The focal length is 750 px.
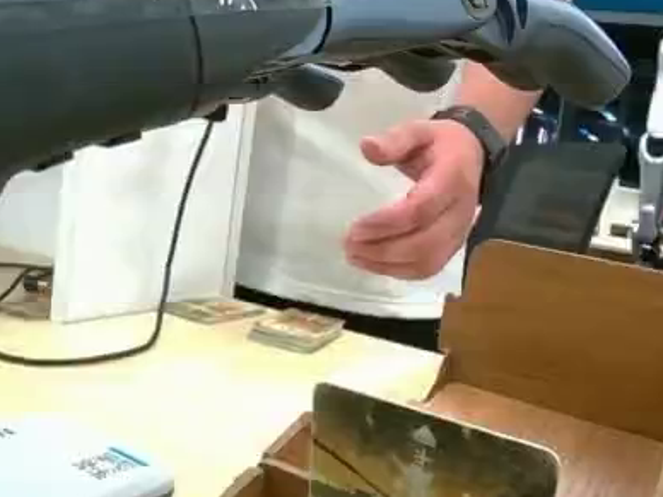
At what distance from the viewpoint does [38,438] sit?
318mm

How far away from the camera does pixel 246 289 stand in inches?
32.02

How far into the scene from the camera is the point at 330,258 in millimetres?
770

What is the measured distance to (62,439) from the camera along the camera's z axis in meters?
0.317

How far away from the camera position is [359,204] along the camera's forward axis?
29.93 inches

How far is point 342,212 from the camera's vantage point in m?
0.765

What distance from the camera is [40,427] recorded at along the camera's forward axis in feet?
1.064
